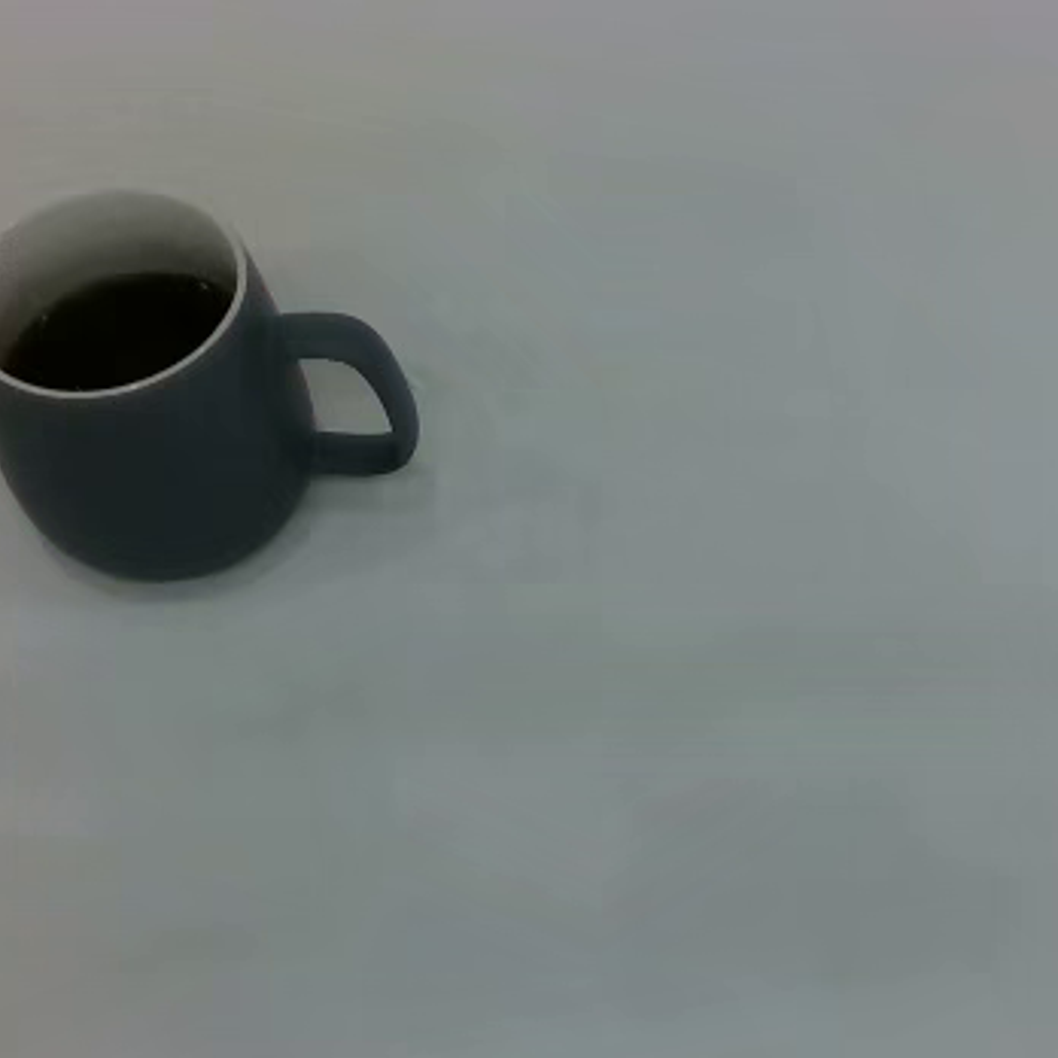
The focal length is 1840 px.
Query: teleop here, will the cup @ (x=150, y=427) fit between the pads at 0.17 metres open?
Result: Yes
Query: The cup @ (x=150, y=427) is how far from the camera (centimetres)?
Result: Close to 52.1 centimetres.
